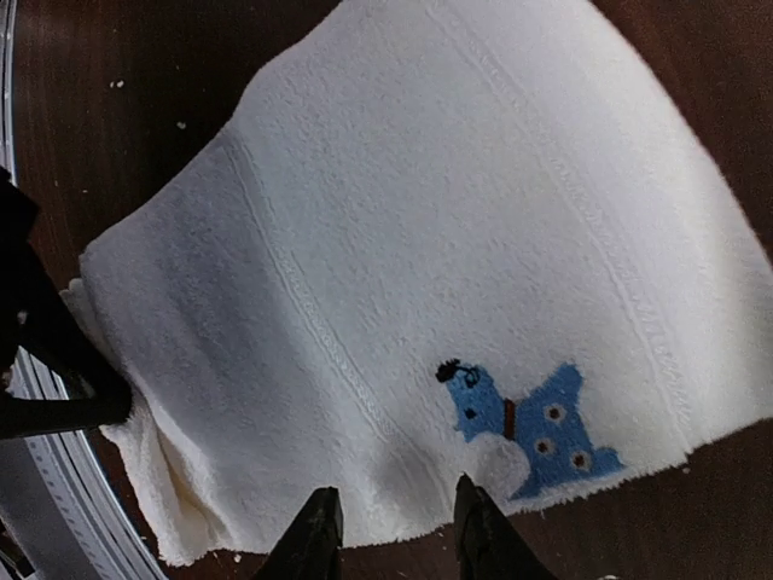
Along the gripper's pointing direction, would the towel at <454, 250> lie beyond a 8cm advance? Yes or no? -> No.
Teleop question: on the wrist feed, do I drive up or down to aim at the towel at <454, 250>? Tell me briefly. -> Looks like up.
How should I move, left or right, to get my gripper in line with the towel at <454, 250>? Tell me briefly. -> My answer: right.
